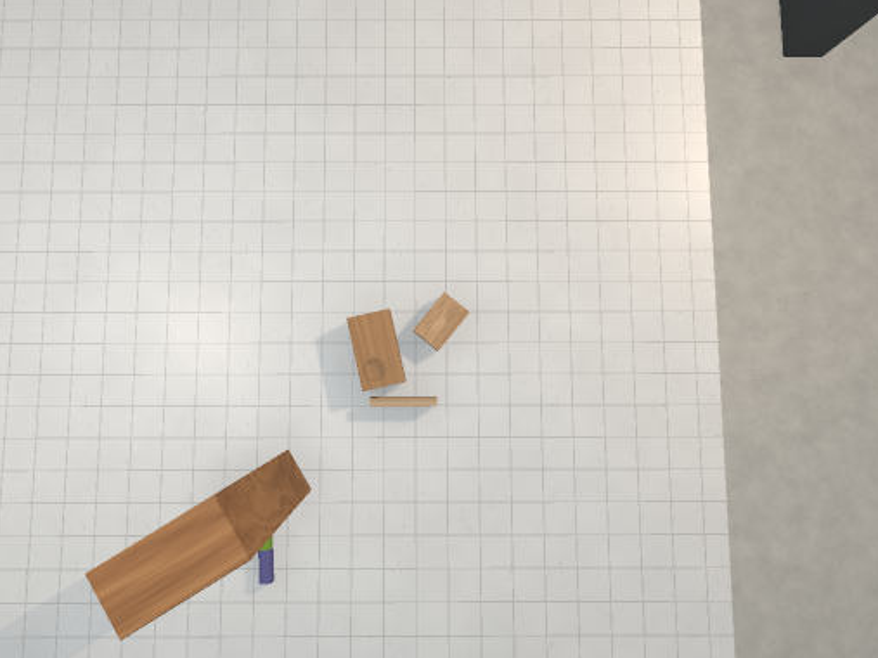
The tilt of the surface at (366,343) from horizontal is 0°.
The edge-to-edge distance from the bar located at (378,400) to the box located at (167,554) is 3.7in.
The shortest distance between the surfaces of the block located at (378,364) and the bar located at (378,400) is 0.3in.
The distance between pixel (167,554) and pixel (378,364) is 9.7in.
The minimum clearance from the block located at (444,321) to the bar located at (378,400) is 1.8in.
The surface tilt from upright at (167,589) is 90°.
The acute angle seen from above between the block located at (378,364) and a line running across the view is 77°.
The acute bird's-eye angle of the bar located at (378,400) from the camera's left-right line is 1°.
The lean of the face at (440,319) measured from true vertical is 90°.
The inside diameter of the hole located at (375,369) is 0.9in.
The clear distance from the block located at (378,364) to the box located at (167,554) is 3.9in.
